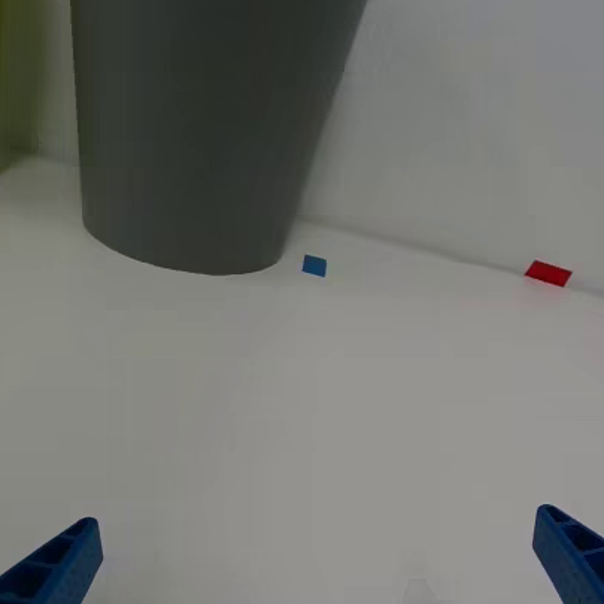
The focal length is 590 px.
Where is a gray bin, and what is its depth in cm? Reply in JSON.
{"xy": [209, 57], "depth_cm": 32.8}
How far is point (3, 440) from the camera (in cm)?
23.7
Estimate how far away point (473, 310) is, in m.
0.48
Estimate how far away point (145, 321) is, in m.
0.34
